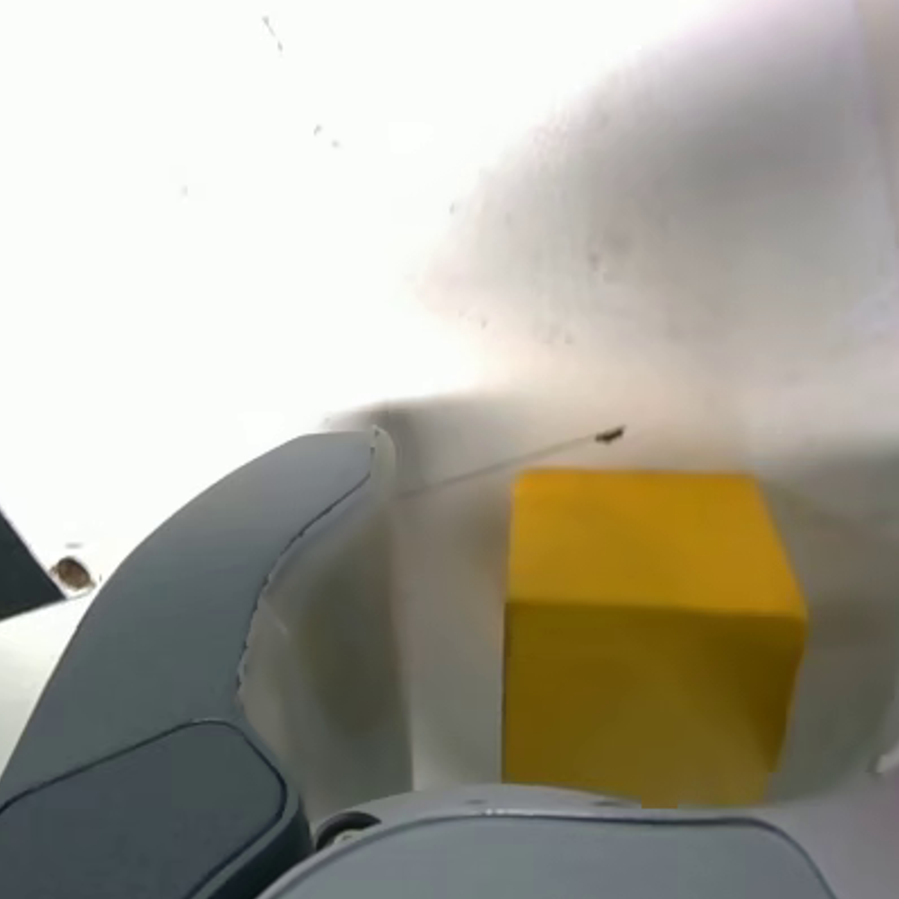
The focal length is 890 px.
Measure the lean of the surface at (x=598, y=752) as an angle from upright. ~80°
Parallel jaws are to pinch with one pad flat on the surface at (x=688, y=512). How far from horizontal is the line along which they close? ~3°
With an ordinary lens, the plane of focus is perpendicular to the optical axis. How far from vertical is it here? ~63°
